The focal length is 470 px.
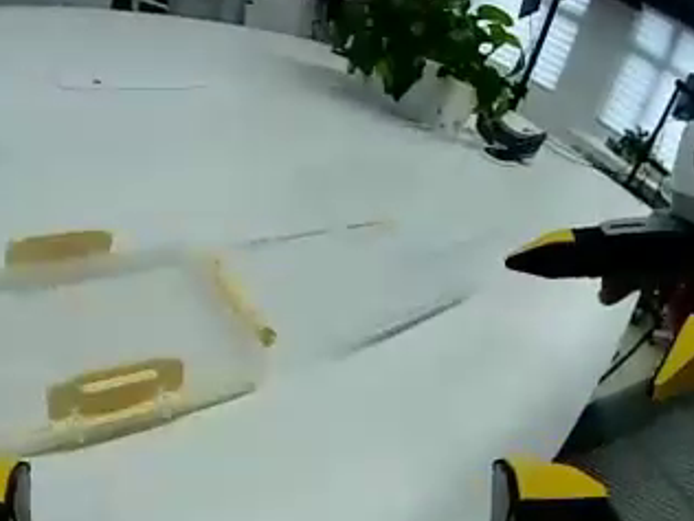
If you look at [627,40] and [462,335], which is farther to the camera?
[627,40]

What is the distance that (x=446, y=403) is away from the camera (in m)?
0.268

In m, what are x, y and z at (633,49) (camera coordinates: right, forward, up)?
(3.526, 4.361, 2.430)

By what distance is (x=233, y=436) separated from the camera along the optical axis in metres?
0.197

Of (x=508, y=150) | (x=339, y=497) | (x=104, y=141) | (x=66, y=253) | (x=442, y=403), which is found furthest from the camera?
(x=508, y=150)

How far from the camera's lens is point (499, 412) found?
278mm

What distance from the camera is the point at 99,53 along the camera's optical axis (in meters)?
0.576

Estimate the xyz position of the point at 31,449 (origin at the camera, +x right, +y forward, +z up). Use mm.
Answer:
(-125, 146, -79)

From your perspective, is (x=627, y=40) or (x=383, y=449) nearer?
(x=383, y=449)

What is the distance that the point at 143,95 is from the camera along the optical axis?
1.602 ft

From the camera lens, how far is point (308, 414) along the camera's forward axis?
8.80 inches

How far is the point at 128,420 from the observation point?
0.175 metres

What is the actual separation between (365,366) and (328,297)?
59 mm

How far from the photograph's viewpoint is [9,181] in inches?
10.63

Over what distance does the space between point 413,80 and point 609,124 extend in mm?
5102

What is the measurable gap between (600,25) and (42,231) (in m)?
6.101

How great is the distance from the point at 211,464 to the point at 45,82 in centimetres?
48.5

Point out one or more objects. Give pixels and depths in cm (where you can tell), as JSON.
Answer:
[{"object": "potted plant", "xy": [427, 38], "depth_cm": 75.2}, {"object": "clear plastic food container", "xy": [64, 346]}, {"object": "white table", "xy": [251, 137], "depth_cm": 48.5}]
